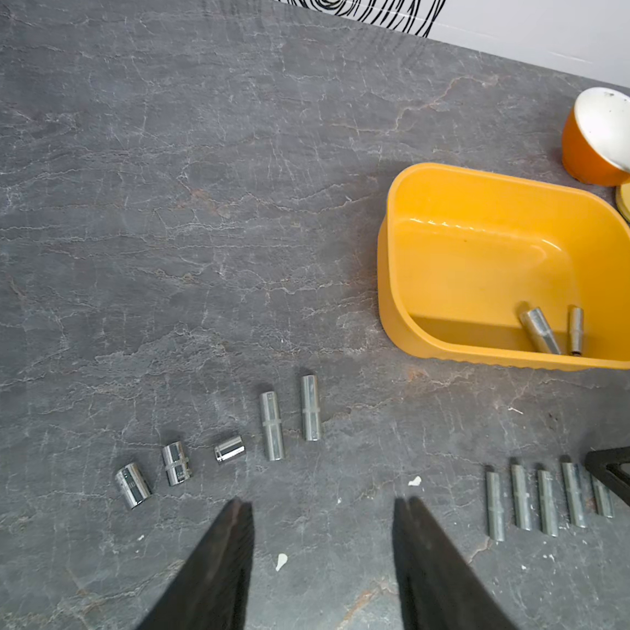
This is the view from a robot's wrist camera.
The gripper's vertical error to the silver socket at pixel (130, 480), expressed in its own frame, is 12.6 cm down.
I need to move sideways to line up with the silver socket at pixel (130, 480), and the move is 13.1 cm to the left.
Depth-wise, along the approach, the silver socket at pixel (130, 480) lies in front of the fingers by 11.1 cm.
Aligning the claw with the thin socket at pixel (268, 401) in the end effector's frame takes 4.1 cm to the left and 10.5 cm down.
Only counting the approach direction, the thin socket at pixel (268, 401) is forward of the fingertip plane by 16.3 cm.
